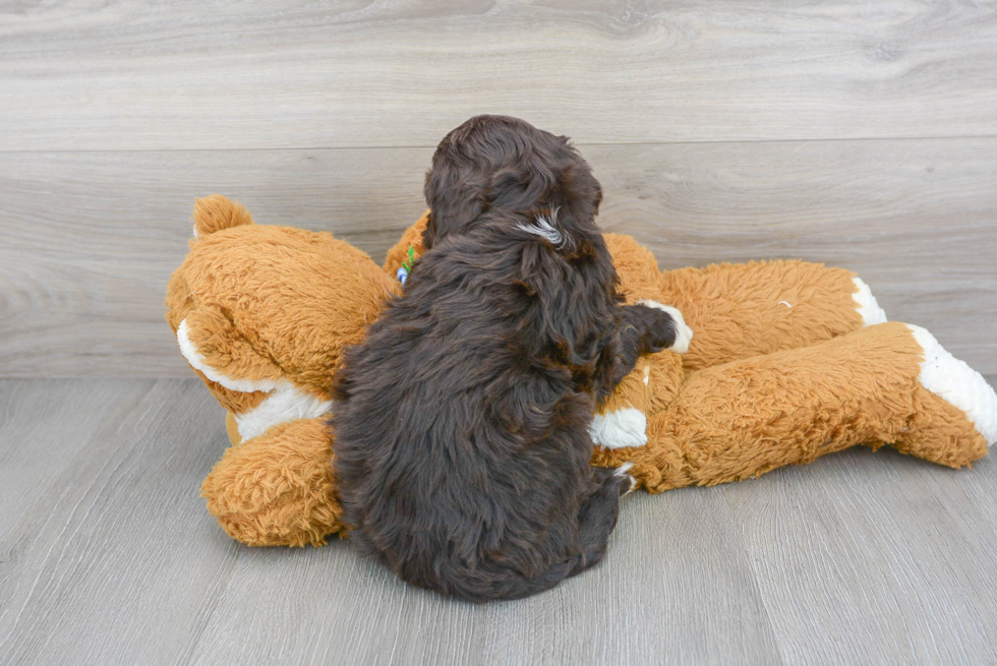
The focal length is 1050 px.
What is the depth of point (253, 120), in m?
0.834
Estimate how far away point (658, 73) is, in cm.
81.2
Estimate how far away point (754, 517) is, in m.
0.729
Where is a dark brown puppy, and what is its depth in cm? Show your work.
Pixel: (493, 376)
Opposite edges: (457, 596), (534, 128)
Apparent size = sqrt((534 - 457)**2 + (596 - 128)**2) = 474 px
Actual size ~ 29.0 cm
Depth = focal length * actual size / apparent size = 1050 * 29.0 / 474 = 64.2 cm
